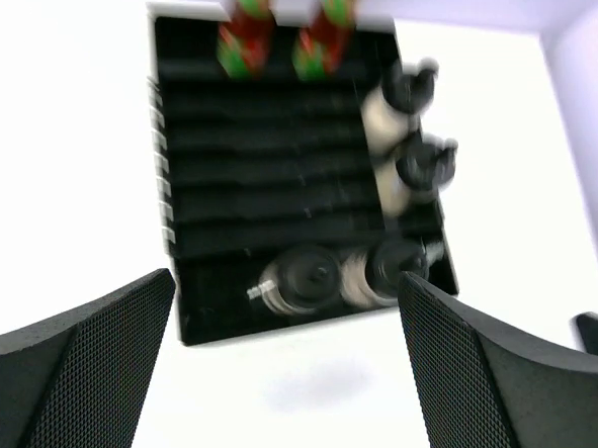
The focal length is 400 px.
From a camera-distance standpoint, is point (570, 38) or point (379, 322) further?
point (570, 38)

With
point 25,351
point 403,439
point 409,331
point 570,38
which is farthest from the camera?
point 570,38

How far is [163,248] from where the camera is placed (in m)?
0.45

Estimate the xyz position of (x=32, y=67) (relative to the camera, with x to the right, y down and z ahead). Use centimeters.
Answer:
(-31.2, -18.4, 46.2)

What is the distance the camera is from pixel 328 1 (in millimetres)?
397

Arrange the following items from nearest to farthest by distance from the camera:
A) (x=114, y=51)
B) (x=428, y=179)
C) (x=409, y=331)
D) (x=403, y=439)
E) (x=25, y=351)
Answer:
1. (x=25, y=351)
2. (x=409, y=331)
3. (x=428, y=179)
4. (x=403, y=439)
5. (x=114, y=51)

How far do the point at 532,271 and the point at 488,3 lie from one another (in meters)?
0.41

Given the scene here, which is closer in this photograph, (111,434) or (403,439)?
(111,434)

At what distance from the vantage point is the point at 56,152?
0.45 m

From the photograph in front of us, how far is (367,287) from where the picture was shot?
410 mm

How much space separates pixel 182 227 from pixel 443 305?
360 millimetres

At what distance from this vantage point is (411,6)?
1.954 feet

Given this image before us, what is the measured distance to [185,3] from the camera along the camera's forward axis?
0.54m

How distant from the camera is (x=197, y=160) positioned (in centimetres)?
45.6

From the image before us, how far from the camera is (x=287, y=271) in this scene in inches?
13.91

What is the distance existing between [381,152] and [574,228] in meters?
0.35

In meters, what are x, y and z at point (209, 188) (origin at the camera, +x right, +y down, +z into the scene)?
(-0.101, -0.040, 0.452)

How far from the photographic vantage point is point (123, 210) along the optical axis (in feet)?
1.47

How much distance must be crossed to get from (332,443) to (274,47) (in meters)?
0.50

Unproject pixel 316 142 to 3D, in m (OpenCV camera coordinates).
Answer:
(0.022, -0.106, 0.516)

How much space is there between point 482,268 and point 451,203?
99 millimetres

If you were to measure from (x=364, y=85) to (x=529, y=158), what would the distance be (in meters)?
0.30

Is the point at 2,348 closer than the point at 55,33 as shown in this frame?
Yes
